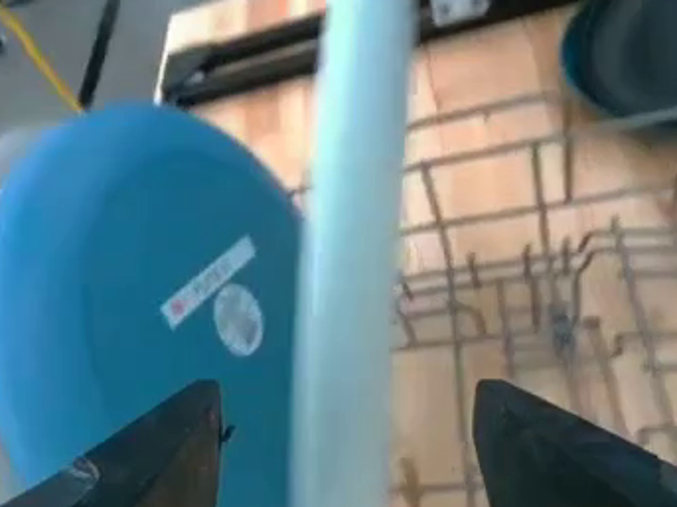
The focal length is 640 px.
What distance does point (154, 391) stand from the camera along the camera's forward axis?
27.9cm

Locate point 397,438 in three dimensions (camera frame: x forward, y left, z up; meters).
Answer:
(0.428, -0.040, -0.126)

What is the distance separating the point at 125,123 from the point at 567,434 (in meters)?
0.285

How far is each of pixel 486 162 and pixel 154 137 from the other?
0.305m

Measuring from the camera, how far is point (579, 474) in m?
0.077

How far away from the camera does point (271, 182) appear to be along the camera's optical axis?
1.341 ft

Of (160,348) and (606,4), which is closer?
(160,348)

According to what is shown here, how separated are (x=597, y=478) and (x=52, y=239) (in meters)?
0.241

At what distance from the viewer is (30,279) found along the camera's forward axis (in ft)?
0.811

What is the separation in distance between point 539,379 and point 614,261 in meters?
0.104

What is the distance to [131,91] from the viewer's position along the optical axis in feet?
6.878

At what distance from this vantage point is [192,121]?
368mm

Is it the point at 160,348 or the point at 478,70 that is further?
the point at 478,70

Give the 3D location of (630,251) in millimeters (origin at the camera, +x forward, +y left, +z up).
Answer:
(459, -203, 1)

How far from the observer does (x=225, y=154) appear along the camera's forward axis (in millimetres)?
376

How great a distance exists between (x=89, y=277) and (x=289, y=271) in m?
0.145

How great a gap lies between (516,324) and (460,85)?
0.824ft

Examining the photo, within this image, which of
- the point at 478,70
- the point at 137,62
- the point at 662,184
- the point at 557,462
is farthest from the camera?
the point at 137,62

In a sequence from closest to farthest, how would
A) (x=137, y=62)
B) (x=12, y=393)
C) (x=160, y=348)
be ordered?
(x=12, y=393) → (x=160, y=348) → (x=137, y=62)

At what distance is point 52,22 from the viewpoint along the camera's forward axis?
8.303 ft

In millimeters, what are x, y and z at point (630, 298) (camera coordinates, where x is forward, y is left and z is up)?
(438, -195, -31)

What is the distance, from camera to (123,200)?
0.977 feet

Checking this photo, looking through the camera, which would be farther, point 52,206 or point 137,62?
point 137,62
